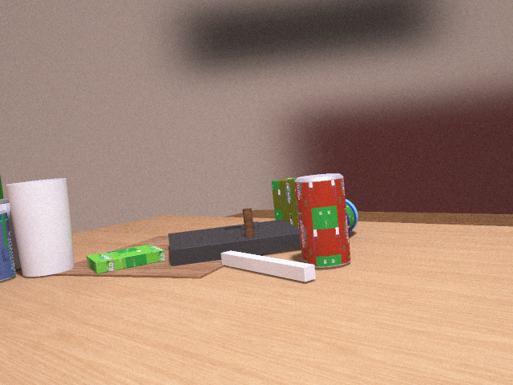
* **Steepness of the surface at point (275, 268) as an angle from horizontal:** 90 deg
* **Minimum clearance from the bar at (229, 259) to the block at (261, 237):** 29 millimeters
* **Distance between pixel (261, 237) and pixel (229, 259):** 90 millimeters
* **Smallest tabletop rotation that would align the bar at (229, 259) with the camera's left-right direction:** 53 deg
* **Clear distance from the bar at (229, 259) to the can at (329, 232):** 35 millimeters
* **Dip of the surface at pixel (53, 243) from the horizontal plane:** 88 deg
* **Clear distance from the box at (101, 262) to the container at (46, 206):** 23 millimeters
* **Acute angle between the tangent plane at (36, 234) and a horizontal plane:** 88 deg
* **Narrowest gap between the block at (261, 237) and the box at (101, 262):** 9 millimeters
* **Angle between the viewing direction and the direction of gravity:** 85 deg
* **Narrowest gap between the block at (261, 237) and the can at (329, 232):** 81 millimeters
